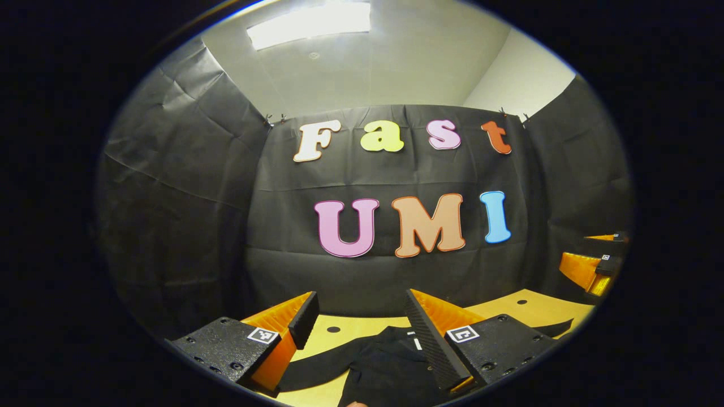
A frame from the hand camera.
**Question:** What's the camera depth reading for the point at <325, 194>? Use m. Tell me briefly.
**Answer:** 0.862 m, roughly.

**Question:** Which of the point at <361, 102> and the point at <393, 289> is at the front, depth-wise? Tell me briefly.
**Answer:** The point at <393, 289> is closest.

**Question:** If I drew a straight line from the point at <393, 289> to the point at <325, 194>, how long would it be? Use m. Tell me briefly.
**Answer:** The distance is about 0.599 m.

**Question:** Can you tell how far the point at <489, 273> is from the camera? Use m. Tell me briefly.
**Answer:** Close to 0.637 m.

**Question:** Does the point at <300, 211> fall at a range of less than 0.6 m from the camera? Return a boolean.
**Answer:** false

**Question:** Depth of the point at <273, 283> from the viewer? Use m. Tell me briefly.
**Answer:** Depth: 0.742 m.

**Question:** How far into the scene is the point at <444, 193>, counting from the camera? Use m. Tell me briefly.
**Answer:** Looks like 0.762 m.

